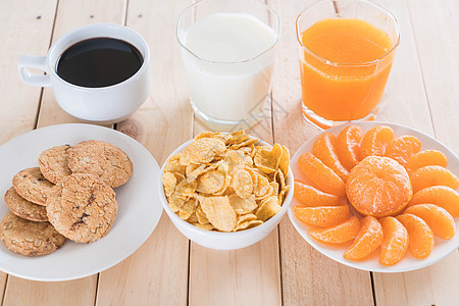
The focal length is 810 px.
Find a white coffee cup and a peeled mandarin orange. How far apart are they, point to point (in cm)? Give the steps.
White coffee cup: at (92, 97), depth ≈ 73.8 cm
Peeled mandarin orange: at (378, 187), depth ≈ 68.0 cm
Gap in the image plane ≈ 26.3 cm
Depth gap = 73.8 - 68.0 = 5.8 cm
Distance = √(gap in the image plane² + depth gap²) = √(26.3² + 5.8²) = 26.9 cm
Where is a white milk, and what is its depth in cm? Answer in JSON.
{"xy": [228, 65], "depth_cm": 72.7}
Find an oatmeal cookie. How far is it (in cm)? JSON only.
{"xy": [82, 207], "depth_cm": 66.6}
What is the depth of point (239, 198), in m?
0.651
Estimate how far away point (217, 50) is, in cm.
75.4
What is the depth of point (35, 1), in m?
0.921
